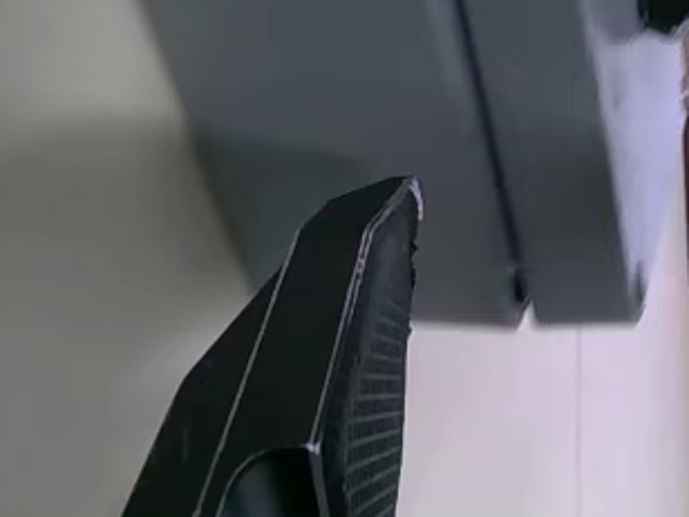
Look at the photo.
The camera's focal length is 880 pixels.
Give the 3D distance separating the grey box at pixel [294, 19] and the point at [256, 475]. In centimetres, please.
6.1 centimetres
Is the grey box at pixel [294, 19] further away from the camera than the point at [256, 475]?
Yes
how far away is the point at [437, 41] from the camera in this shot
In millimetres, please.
101 millimetres
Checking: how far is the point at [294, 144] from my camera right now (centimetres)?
11.5 centimetres
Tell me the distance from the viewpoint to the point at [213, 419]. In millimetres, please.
66 millimetres
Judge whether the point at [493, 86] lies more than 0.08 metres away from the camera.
Yes
